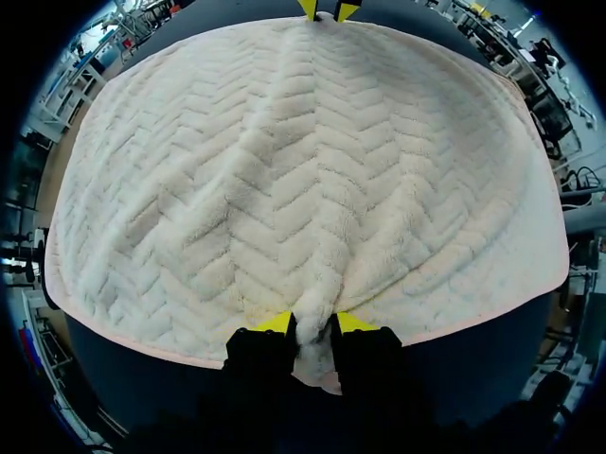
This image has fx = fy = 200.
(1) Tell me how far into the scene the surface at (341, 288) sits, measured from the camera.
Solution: The surface at (341, 288) sits about 9.9 centimetres away.
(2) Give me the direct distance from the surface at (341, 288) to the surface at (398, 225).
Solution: The distance is about 4.6 centimetres.
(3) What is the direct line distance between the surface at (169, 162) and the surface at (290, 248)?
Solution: About 9.7 centimetres apart.
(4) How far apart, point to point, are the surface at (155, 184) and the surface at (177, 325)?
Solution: Around 8.7 centimetres, point to point.
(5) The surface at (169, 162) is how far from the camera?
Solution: Approximately 9.9 centimetres.
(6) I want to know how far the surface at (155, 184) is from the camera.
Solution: Roughly 9.4 centimetres from the viewpoint.
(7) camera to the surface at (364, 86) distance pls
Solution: About 11.1 centimetres.
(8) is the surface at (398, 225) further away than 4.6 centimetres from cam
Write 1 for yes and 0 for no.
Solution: 1
